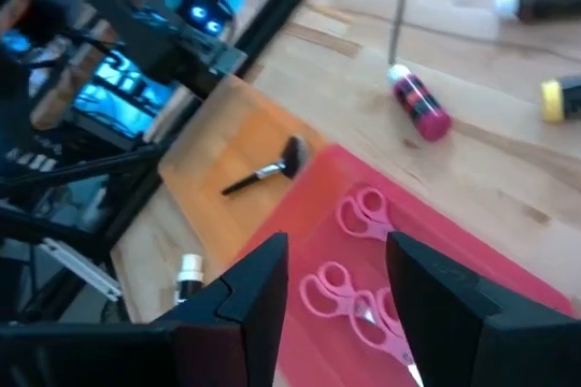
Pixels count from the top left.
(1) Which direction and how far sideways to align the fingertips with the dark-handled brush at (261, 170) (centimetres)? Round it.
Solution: left by 8 centimetres
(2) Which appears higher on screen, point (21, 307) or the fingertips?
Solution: the fingertips
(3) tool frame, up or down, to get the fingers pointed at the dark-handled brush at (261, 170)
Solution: down
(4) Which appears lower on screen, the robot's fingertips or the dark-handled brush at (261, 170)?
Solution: the robot's fingertips
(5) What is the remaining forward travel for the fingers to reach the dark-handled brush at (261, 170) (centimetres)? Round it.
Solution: 37 centimetres
